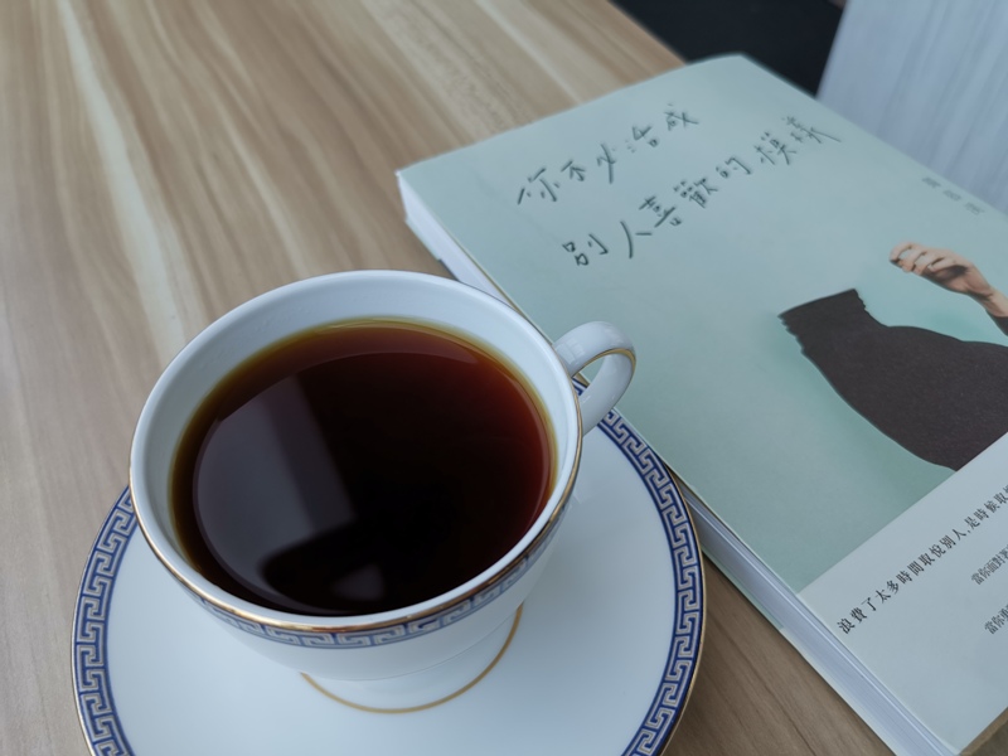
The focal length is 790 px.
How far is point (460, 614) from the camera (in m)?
0.123
